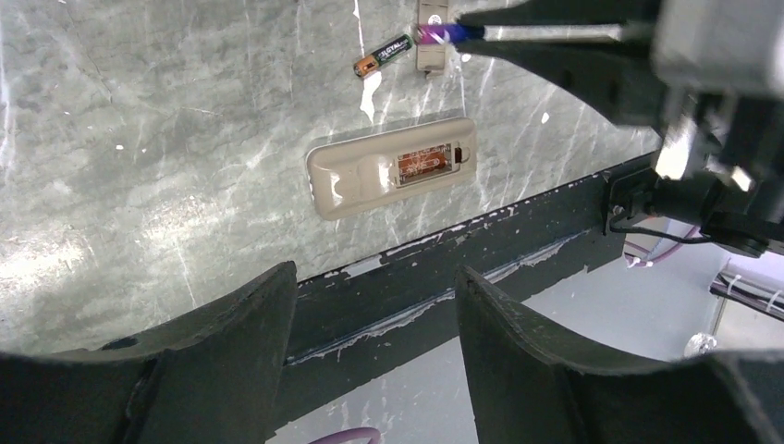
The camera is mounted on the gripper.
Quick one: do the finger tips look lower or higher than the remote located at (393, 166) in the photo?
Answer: lower
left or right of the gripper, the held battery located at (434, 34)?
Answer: right
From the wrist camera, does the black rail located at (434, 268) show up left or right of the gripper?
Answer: right
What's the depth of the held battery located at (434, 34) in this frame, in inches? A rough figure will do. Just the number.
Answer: 8
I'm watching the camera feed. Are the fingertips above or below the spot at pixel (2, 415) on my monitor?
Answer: above
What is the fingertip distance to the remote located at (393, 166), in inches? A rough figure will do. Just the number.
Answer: 5
